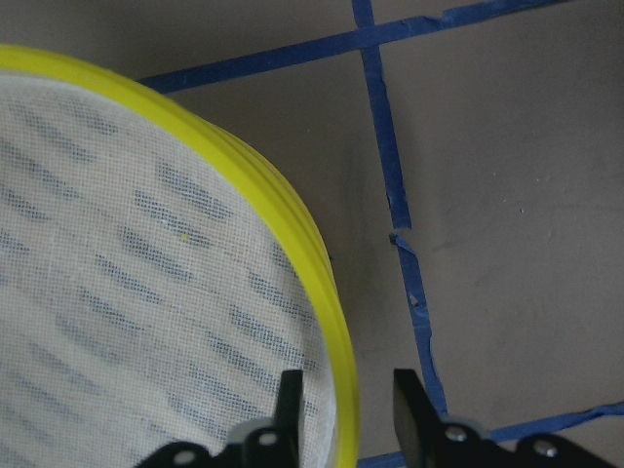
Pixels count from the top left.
Q: Not the pixel distance, the real one: how far is the spot at pixel (75,79) from the spot at pixel (159,175)?
A: 4.2 cm
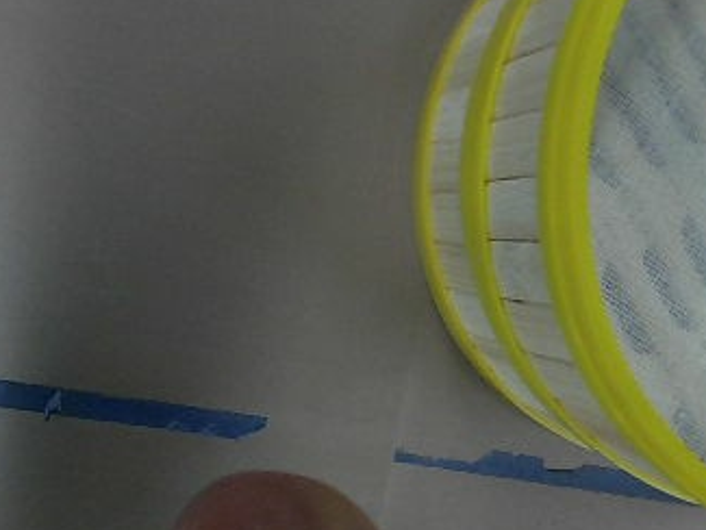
Q: Not the pixel distance, the real one: how far is the spot at pixel (678,150) from the spot at pixel (500,298)?
A: 6.8 cm
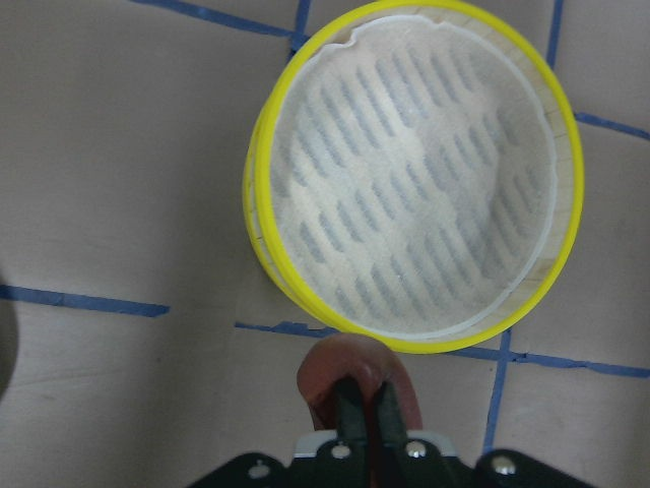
Q: Not the pixel distance, the real one: how far is the spot at pixel (494,262) from the spot at pixel (176,101)?
A: 27.3 cm
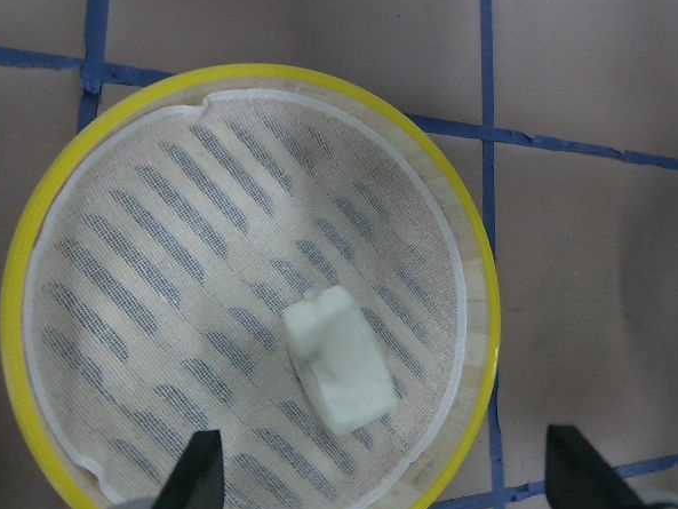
Q: Not the pixel distance, the real one: how far is the spot at pixel (42,458) from the spot at pixel (524,312)?
A: 28.8 cm
